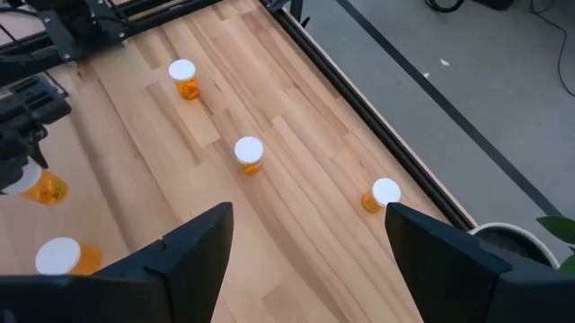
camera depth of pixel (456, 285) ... 0.2 feet
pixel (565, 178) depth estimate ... 5.1 feet
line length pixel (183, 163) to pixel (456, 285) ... 1.6 feet
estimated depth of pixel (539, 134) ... 5.4 feet
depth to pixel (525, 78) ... 5.9 feet
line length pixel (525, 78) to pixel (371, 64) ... 3.2 feet
